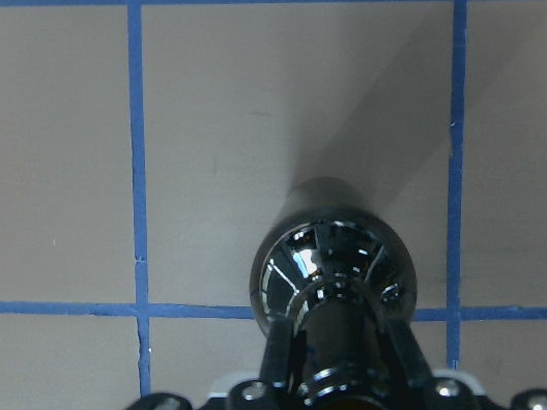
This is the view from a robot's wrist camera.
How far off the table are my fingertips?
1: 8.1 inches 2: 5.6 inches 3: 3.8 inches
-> 1
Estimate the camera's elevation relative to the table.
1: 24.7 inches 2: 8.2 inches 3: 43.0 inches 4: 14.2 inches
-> 4
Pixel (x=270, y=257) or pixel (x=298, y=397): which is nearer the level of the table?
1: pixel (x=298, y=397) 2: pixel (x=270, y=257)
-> 2
